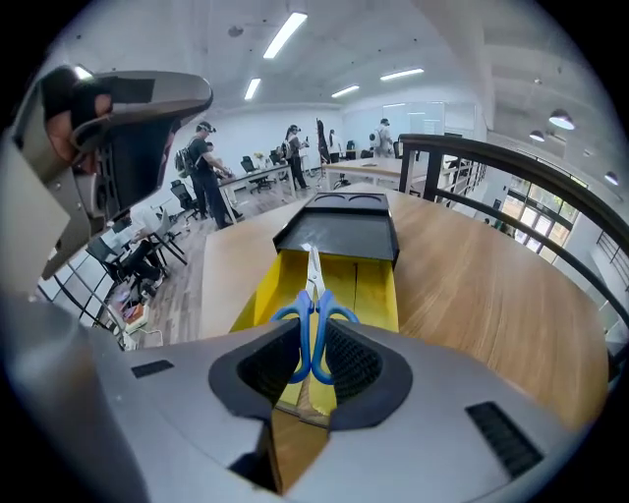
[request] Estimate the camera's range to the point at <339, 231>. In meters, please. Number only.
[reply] 0.27
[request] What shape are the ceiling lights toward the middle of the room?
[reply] They are long, thin straight bars.
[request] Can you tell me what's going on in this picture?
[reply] A gripper holds a pair of scissors over a yellow and black container on a wooden table, with people standing around desks in a bright office behind it.
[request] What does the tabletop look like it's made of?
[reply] Wood, or something wood-like
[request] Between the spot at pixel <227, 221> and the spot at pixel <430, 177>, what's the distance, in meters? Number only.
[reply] 2.77
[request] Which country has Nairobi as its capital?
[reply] Nairobi is the capital of Kenya.
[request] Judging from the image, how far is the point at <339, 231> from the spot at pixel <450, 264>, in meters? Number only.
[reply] 0.24
